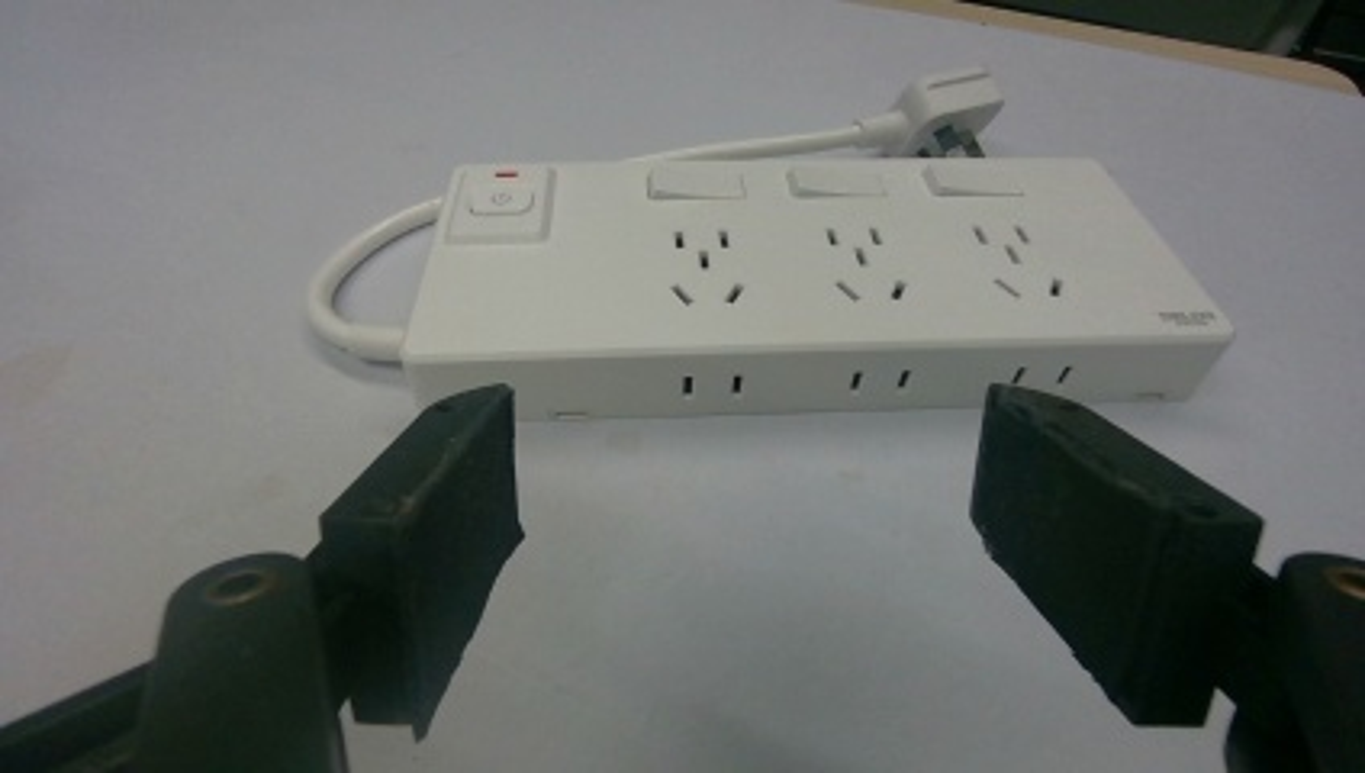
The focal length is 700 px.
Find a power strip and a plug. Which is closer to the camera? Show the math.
Power strip: pixel (684, 288), depth ≈ 18.0 cm
Plug: pixel (951, 104), depth ≈ 24.1 cm
Comparison: 18.0 < 24.1
Closer: power strip
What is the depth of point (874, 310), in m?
0.177
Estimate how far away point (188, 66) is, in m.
0.322
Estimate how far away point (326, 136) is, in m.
0.280
